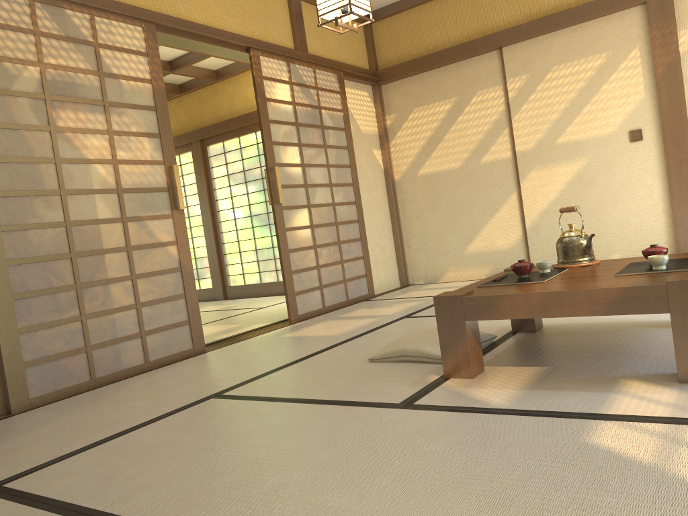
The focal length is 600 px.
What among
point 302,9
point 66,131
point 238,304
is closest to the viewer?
point 66,131

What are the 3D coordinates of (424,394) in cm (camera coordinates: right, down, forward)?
(31, 53, 232)

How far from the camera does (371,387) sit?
2.54 m

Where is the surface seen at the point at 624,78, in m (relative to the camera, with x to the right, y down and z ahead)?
(2.45, -1.56, 5.20)

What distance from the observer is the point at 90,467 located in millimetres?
2029

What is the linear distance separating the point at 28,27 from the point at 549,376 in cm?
325

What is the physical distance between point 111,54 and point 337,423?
285cm

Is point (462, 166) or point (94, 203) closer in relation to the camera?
point (94, 203)

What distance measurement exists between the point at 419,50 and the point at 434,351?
4.33 meters

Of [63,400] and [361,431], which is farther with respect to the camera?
[63,400]

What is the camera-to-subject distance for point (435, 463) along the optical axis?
164cm

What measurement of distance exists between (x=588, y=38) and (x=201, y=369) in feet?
14.4

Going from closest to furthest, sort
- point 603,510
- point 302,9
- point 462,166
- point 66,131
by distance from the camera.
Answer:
point 603,510 < point 66,131 < point 302,9 < point 462,166

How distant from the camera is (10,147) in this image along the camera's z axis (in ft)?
10.4

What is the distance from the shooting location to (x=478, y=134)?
602 centimetres

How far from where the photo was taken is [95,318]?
11.4 ft

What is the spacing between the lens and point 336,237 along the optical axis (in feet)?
18.1

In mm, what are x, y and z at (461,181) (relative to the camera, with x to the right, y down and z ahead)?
(1216, -791, 6180)

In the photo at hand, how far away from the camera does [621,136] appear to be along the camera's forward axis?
5.27 metres

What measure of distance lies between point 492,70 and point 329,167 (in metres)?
1.91

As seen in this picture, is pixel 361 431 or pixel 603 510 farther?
pixel 361 431

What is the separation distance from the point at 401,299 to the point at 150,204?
2460 millimetres

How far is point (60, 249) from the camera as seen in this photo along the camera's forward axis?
334cm
